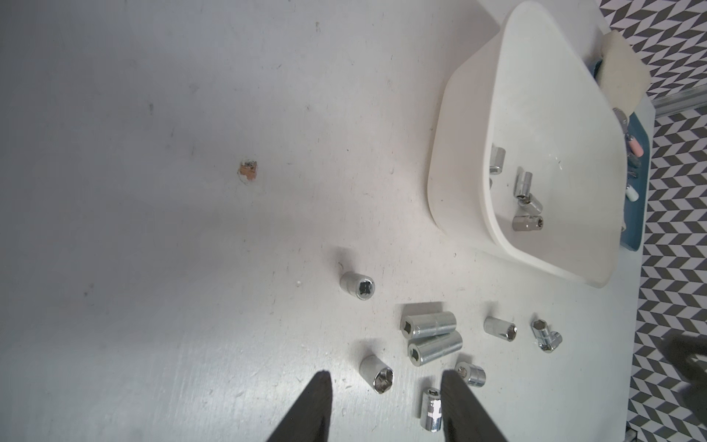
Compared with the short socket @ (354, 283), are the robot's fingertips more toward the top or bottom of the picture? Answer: bottom
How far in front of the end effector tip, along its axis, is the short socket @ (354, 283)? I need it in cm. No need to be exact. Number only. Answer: 6
